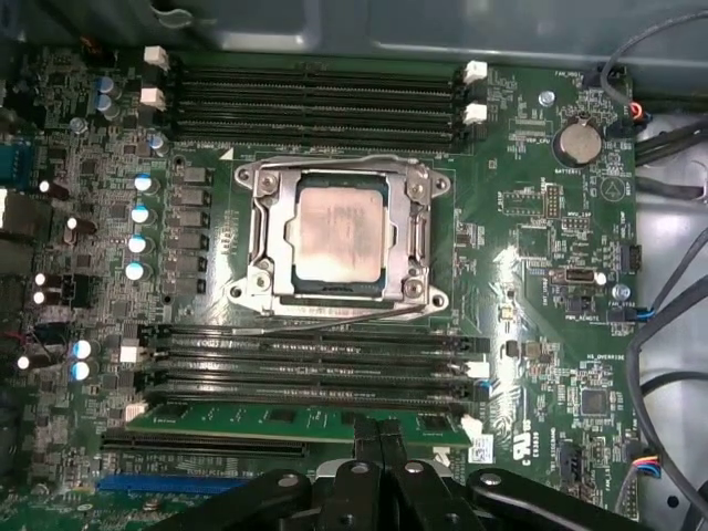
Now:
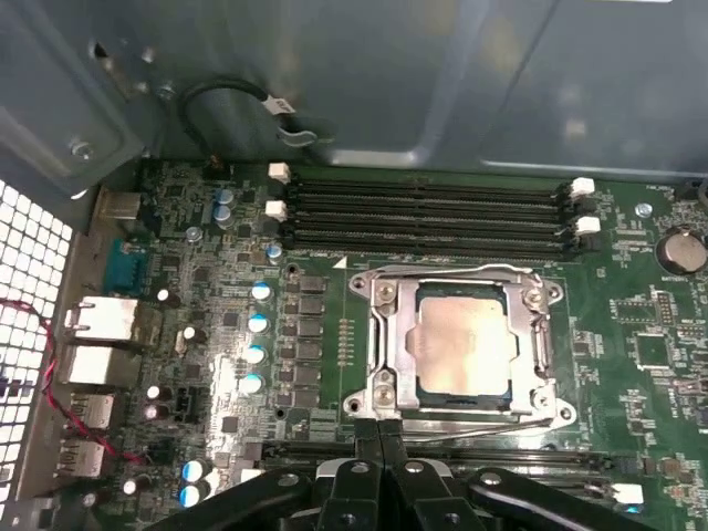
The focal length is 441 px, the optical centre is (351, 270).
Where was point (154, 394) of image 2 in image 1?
[40, 281]
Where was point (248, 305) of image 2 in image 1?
[135, 198]
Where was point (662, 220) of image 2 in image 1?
[565, 110]
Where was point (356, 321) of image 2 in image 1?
[241, 212]
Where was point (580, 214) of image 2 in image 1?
[468, 101]
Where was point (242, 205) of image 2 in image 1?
[128, 94]
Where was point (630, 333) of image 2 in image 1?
[513, 225]
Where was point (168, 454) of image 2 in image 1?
[63, 335]
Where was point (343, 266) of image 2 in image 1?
[229, 157]
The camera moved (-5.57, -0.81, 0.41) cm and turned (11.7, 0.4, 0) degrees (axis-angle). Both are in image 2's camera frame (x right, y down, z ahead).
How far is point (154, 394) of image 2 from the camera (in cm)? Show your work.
Same point in image 1: (40, 281)
Lens distortion: small
Without the rotation = (40, 281) rotated by (-11.7, -0.4, 0) degrees = (27, 373)
Parallax in x = 27 − 154 = -127 px
Pixels from centre = 27 − 351 = -324 px
Depth = (focal length × move right − pixels from centre × move ahead) ÷ parallax = (441 × (-5.57) − (-324) × 0.41) ÷ (-127) = (-2456.37 − (-132.84)) ÷ (-127) = -2323.53 ÷ (-127) = 18.3 cm
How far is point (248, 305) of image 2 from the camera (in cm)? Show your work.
Same point in image 1: (135, 198)
Lens distortion: small
Without the rotation = (135, 198) rotated by (-11.7, -0.4, 0) degrees = (134, 289)
Parallax in x = 134 − 248 = -114 px
Pixels from centre = 134 − 351 = -217 px
Depth = (focal length × move right − pixels from centre × move ahead) ÷ parallax = (441 × (-5.57) − (-217) × 0.41) ÷ (-114) = (-2456.37 − (-88.97)) ÷ (-114) = -2367.4 ÷ (-114) = 20.8 cm
